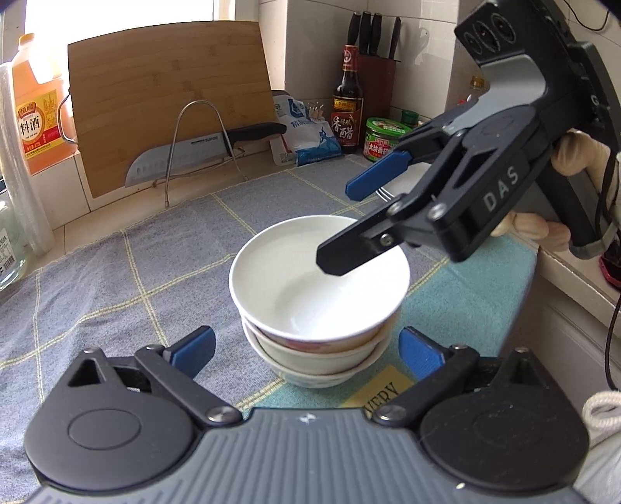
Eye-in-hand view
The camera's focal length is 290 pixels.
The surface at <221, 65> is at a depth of 15.7 in.
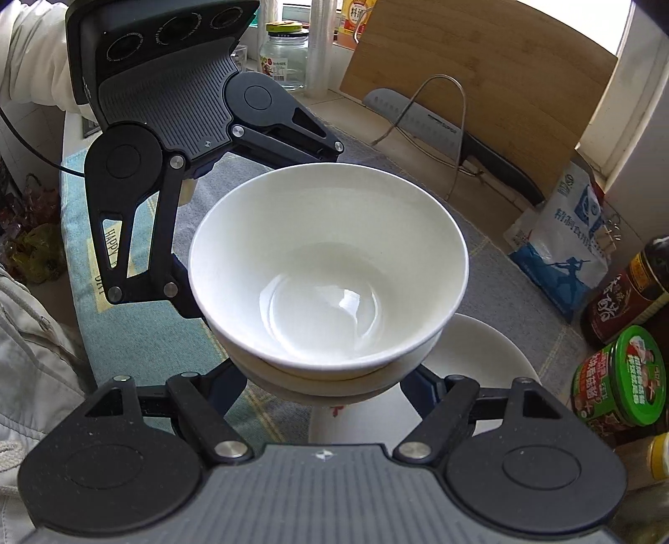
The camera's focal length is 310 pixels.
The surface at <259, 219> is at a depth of 5.5 in.
